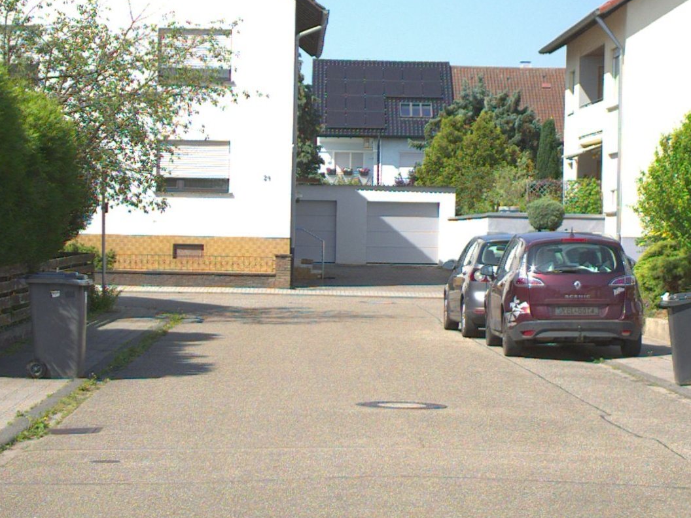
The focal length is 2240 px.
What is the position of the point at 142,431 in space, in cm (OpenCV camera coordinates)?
(-156, 133, 1727)

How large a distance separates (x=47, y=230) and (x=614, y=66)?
128 ft

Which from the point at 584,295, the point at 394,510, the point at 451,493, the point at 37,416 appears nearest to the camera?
the point at 394,510

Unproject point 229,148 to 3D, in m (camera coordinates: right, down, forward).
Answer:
(-2.95, -2.80, 56.93)

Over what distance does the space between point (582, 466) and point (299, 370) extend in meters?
10.2

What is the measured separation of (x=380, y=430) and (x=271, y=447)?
5.53 feet

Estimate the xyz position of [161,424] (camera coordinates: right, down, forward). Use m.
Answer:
(-1.46, 1.31, 17.80)

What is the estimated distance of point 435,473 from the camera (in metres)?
14.1

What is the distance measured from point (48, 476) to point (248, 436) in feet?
9.80

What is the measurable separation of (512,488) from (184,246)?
144ft

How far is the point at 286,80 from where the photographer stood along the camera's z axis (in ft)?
187

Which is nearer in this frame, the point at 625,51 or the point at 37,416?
the point at 37,416

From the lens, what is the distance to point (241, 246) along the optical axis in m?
57.0

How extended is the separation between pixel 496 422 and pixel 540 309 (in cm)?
1042

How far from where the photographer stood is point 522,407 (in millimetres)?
20269

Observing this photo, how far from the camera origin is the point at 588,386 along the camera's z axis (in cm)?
2343

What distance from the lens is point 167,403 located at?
19.9m

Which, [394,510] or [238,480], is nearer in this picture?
[394,510]

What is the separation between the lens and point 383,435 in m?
16.7

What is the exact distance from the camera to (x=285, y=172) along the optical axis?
56.9 metres

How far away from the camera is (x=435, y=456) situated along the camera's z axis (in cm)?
1528

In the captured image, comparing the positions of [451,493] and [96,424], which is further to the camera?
[96,424]

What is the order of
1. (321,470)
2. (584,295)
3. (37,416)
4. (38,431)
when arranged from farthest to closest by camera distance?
(584,295)
(37,416)
(38,431)
(321,470)
